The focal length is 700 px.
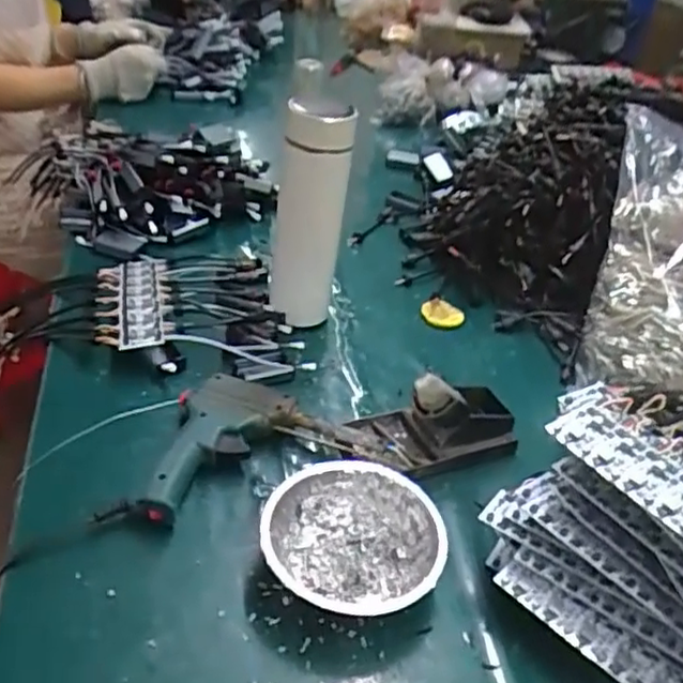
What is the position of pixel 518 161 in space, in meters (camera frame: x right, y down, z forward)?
(0.209, -0.213, 0.831)

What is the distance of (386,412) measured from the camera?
2.128 ft

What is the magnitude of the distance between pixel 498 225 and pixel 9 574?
0.597 metres

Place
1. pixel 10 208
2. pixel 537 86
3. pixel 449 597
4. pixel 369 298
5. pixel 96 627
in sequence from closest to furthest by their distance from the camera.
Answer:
pixel 96 627 → pixel 449 597 → pixel 369 298 → pixel 10 208 → pixel 537 86

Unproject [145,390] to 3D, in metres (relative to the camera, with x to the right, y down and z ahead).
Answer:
(-0.176, 0.044, 0.631)

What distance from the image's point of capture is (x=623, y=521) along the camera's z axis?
1.449 feet

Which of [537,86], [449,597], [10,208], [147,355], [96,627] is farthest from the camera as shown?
[537,86]

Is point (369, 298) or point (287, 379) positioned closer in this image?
point (287, 379)

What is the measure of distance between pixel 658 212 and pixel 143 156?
558 mm

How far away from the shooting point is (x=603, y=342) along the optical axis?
2.243 feet

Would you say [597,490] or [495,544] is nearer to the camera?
[597,490]

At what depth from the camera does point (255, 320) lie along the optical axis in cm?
68.5

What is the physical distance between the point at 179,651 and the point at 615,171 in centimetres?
61.6

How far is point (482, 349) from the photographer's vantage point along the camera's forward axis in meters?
0.761

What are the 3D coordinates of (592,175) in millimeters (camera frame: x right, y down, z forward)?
(272, -181, 764)

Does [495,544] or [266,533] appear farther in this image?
[495,544]

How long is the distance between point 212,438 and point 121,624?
0.514 ft

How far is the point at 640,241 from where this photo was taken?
2.230 feet

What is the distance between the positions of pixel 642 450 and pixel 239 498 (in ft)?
0.981

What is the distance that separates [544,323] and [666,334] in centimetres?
14.3

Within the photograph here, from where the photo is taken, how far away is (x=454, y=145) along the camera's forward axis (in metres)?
1.134

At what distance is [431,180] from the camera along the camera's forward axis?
1.045 m

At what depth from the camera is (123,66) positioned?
105.1 centimetres
